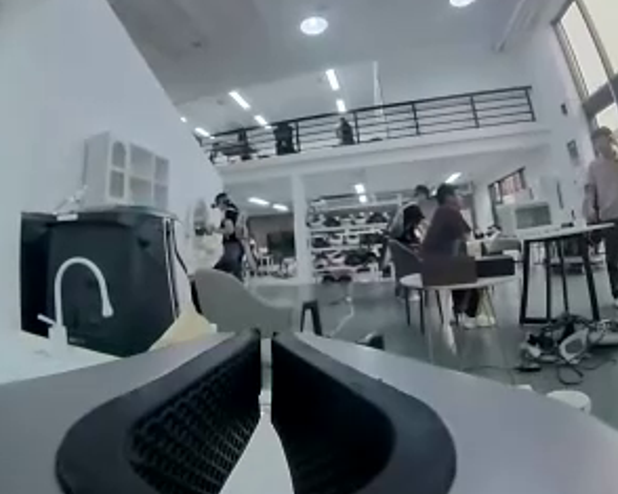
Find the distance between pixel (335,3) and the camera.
Relative to the camera, pixel (335,3) sits at a depth of 4462mm.
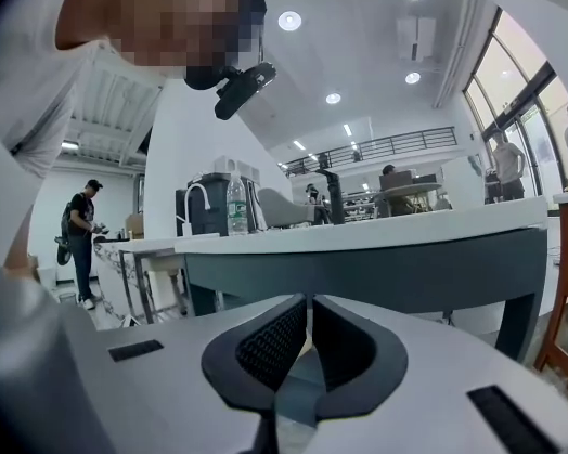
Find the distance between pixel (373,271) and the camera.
Relative to the camera, pixel (373,271) sits at a depth of 156mm.
